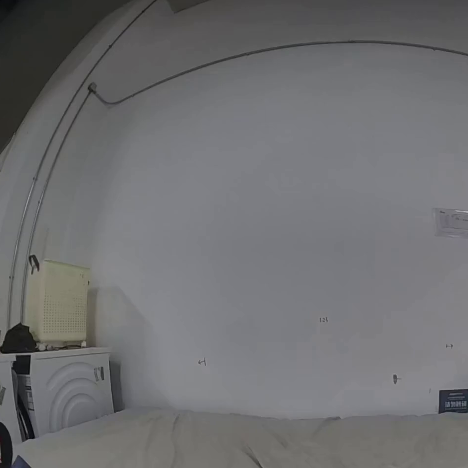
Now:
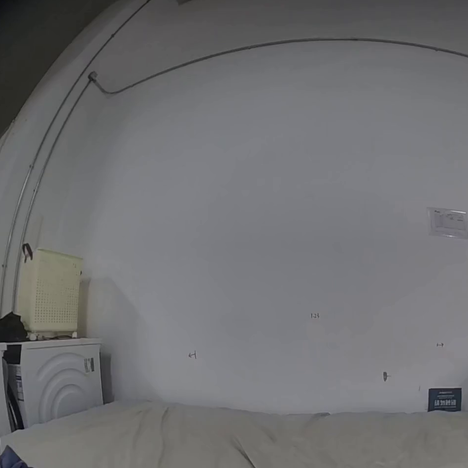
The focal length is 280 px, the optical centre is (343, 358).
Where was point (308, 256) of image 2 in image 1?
[315, 261]
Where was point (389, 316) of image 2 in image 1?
[398, 319]
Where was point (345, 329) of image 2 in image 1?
[354, 333]
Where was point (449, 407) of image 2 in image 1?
[460, 409]
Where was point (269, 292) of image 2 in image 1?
[277, 298]
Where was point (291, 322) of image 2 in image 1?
[300, 328]
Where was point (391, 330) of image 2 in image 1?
[400, 333]
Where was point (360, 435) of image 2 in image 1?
[371, 439]
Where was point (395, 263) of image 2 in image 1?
[402, 266]
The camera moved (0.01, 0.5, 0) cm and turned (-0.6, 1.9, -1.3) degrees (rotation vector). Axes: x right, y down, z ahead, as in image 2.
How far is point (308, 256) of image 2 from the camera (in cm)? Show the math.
In image 1: (315, 261)
Lens distortion: small
Without the rotation = (315, 261) rotated by (0.6, -1.9, 1.3) degrees = (308, 257)
Shift in y = 257 - 256 = 1 px, too small to triangulate
Estimated depth ≈ 129.5 cm
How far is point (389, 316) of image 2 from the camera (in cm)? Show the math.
In image 1: (398, 319)
Lens distortion: small
Without the rotation = (398, 319) rotated by (0.6, -1.9, 1.3) degrees = (389, 317)
Shift in y = 317 - 316 = 1 px, too small to triangulate
Estimated depth ≈ 131.2 cm
